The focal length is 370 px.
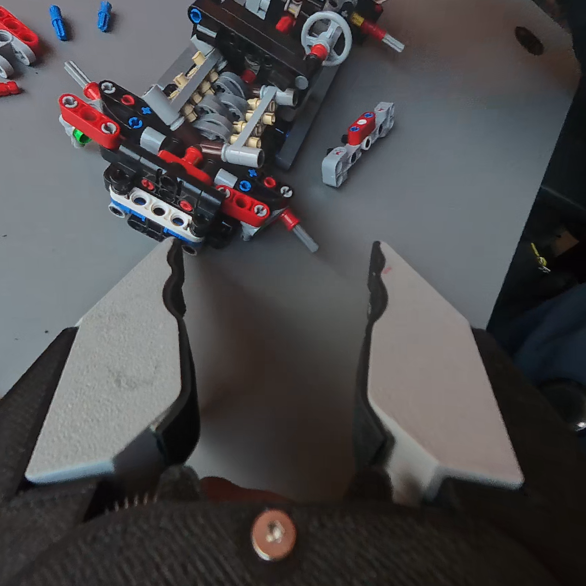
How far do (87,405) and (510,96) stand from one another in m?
0.364

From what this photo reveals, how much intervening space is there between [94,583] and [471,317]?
0.206 meters

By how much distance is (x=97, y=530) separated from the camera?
0.166ft

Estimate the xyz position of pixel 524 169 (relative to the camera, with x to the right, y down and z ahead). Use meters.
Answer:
(0.168, -0.091, 0.275)

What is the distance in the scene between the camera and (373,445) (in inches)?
2.91

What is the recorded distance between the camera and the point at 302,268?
0.179 m

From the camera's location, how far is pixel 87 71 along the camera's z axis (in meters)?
0.166

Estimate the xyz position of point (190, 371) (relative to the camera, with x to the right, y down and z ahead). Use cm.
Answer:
(-2.2, 1.6, 8.0)

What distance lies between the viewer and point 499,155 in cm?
26.9

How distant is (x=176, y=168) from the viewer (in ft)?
0.429

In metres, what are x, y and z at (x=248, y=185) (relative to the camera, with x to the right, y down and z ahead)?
(-0.018, -0.044, 0.148)

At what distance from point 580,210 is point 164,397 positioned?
0.407 metres

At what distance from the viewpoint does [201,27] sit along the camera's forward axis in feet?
0.451

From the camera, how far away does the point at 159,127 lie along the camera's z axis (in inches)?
5.52

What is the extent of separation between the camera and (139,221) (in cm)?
14.4
